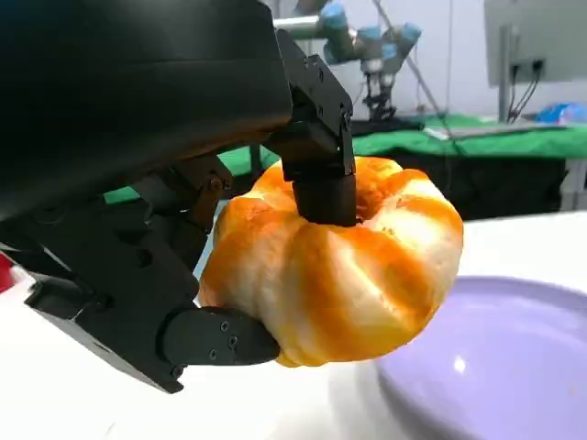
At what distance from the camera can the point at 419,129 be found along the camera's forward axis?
112.8 cm

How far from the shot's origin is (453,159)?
2.863 ft

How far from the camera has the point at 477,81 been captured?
5.892ft

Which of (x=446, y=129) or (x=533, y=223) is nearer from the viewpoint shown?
(x=533, y=223)

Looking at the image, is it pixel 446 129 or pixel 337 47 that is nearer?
pixel 446 129

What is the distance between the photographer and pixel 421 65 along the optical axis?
1.793 meters

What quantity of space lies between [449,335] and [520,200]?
2.447 feet

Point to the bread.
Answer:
(338,265)

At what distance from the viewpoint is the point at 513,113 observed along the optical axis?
146.3 cm

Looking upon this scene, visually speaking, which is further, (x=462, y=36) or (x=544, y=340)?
(x=462, y=36)

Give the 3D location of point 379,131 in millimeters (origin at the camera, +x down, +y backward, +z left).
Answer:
(-285, -1140, -255)

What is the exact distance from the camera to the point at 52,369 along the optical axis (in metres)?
0.304

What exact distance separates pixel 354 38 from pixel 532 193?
2.527 ft

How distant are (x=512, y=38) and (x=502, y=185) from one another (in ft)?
2.702

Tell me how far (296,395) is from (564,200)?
932 mm

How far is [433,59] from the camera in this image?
1.778 metres

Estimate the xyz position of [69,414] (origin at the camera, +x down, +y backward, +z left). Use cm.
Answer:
(13.8, -25.3, 16.3)

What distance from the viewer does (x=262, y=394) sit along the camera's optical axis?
0.257 metres
